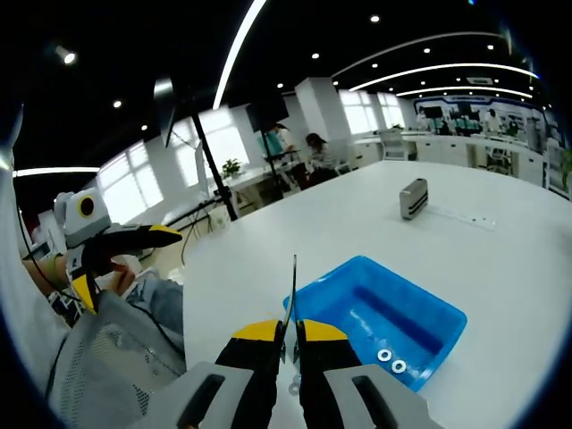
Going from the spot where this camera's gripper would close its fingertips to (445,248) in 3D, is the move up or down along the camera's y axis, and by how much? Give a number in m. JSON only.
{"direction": "up", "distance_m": 0.028}

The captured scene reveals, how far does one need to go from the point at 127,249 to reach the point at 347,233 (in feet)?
1.329

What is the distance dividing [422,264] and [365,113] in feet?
19.879

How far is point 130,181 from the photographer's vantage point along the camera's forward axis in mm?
3013

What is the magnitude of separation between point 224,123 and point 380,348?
4668mm

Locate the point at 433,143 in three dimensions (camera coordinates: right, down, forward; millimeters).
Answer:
(1855, -1097, 1685)

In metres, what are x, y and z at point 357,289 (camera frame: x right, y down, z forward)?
(0.094, 0.082, 0.238)

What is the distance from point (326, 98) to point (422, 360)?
436.1cm

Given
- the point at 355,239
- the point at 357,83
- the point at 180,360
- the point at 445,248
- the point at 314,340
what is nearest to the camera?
the point at 314,340

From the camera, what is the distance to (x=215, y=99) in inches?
113.96

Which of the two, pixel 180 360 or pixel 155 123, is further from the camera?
pixel 155 123

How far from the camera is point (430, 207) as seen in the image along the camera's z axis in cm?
37.5

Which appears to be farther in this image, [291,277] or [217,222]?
[217,222]

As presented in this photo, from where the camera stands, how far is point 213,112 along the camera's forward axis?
3.510 meters

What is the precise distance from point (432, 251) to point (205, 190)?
794 millimetres

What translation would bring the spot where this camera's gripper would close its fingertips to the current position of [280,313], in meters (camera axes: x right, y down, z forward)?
(-0.016, 0.058, 0.126)

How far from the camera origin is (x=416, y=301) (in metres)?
0.154

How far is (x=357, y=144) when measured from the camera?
3.074 metres

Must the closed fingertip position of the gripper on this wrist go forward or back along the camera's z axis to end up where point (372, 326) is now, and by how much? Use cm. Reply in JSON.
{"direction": "forward", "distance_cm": 5.8}

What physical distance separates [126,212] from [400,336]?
189.52 inches

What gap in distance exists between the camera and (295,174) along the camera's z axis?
8.141 ft

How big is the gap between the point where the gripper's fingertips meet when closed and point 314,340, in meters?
0.051

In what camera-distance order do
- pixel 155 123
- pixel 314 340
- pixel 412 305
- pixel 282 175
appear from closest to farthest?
1. pixel 314 340
2. pixel 412 305
3. pixel 282 175
4. pixel 155 123

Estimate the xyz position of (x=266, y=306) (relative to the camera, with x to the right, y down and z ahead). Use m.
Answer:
(-0.033, 0.118, 0.272)

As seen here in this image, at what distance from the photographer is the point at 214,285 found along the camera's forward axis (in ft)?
1.176

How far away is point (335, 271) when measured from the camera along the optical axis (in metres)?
0.225

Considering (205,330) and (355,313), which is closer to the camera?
(355,313)
